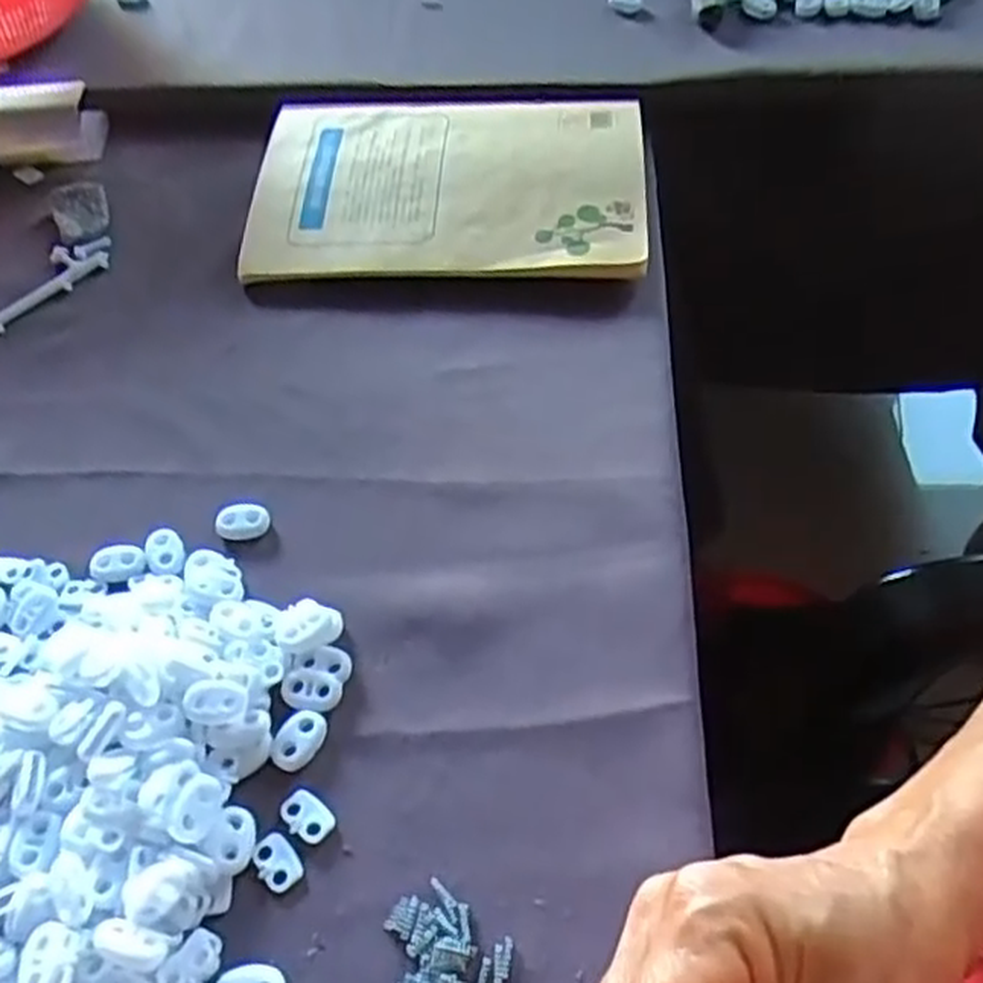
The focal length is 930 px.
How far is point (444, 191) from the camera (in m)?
0.487
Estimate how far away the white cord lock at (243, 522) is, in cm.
38.6
